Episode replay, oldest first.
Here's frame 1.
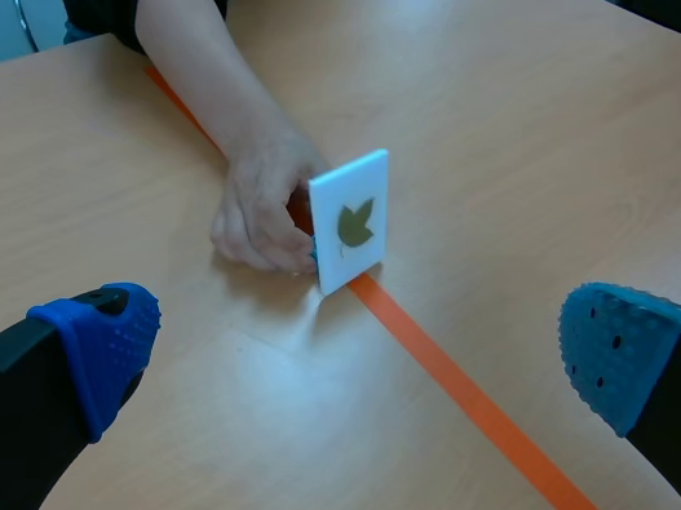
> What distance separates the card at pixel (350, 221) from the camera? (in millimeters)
327 millimeters.
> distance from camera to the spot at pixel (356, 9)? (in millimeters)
650 millimeters.
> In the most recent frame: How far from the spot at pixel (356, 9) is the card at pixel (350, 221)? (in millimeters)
431 millimeters.
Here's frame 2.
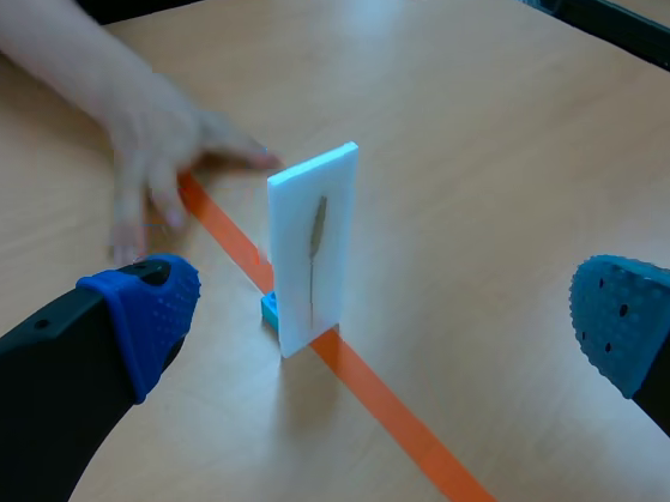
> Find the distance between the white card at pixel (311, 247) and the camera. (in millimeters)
242 millimeters.
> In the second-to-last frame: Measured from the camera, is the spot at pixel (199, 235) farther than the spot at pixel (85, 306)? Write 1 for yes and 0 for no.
1
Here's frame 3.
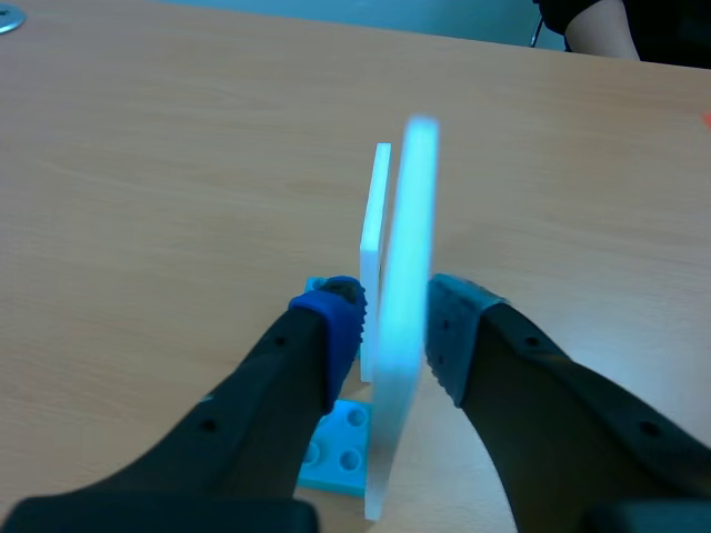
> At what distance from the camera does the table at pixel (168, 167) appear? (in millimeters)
300 millimeters.
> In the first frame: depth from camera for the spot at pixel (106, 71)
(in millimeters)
531 millimeters.
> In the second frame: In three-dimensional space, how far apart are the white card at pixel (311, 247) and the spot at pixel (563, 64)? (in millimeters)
501 millimeters.
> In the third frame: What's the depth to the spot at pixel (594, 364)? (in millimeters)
220 millimeters.
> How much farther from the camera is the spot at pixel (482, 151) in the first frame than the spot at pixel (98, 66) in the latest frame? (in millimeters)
108 millimeters.
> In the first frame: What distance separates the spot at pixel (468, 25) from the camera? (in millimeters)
646 millimeters.
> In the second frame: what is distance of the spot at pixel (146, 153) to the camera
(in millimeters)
362 millimeters.
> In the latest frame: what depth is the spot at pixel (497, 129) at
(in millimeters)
345 millimeters.
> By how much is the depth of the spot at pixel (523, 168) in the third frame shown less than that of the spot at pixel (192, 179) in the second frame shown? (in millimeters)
84 millimeters.
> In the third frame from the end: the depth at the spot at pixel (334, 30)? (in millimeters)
614 millimeters.
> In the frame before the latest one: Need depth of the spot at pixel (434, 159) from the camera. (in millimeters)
438 millimeters.
